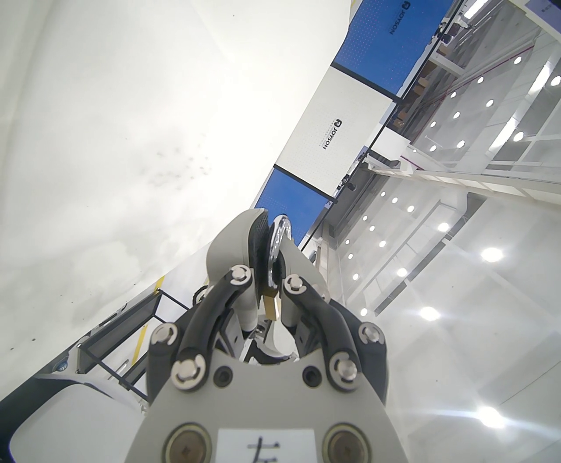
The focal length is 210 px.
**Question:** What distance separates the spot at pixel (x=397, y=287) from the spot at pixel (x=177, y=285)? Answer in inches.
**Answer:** 331.9

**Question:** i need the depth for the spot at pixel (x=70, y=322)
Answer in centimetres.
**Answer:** 21.9

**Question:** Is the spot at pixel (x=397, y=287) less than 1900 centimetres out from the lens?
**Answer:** yes

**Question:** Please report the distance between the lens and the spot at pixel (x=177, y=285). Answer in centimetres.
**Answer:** 255.3

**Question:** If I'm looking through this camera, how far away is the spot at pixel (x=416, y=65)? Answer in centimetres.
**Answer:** 217.4

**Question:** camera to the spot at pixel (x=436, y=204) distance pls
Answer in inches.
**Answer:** 317.6

